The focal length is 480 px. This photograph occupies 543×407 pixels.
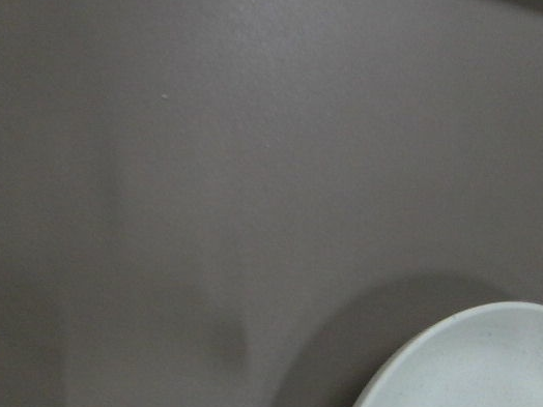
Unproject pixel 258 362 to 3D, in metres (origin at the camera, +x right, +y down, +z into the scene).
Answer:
(-0.005, 0.067, 0.202)

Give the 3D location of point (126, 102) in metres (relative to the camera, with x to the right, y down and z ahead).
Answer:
(-0.059, -0.041, 0.195)

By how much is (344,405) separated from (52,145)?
0.164 m

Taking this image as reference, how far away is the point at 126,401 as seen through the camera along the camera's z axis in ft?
0.591

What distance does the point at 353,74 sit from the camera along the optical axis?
23.8 centimetres

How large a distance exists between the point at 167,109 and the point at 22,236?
0.075m

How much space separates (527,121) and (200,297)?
0.695 feet

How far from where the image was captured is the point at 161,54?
0.203m

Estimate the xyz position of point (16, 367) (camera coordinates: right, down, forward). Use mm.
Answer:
(-91, 58, 168)

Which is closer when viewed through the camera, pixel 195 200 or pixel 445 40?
pixel 195 200

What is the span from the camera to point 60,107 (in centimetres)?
18.5

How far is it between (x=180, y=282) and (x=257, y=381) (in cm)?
5.3

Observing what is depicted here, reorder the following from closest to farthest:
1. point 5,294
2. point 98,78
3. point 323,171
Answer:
point 5,294 → point 98,78 → point 323,171

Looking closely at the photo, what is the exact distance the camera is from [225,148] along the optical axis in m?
0.209

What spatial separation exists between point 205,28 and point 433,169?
0.132m

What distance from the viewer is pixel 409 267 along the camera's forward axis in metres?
0.237

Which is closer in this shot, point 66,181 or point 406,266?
point 66,181

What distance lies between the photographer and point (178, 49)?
206 millimetres

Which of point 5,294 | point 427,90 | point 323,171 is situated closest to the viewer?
point 5,294

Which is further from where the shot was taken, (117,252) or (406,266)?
(406,266)

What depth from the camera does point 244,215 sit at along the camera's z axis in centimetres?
20.8

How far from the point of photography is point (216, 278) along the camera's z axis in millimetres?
200
